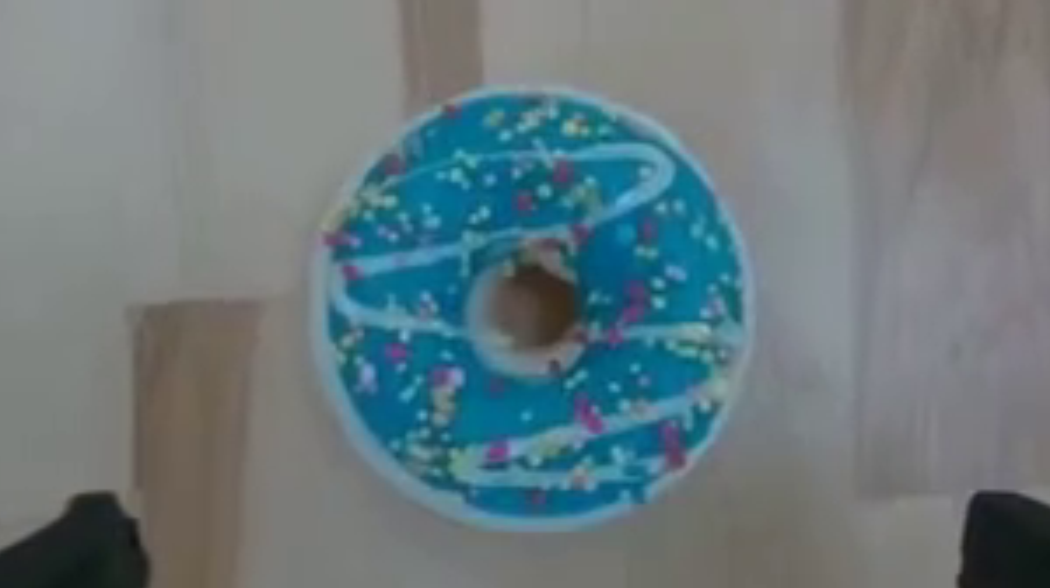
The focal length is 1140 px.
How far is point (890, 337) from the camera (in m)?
0.14
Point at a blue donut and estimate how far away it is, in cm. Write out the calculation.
Location: (530, 446)
Edge pixels: (313, 309), (750, 309)
Apparent size = 750 - 313 = 437 px
True size ≈ 4.7 cm
Depth = focal length × true size / apparent size = 1140 × 4.7 / 437 = 12.3 cm
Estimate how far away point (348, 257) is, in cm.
12.2
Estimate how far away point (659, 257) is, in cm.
12.0
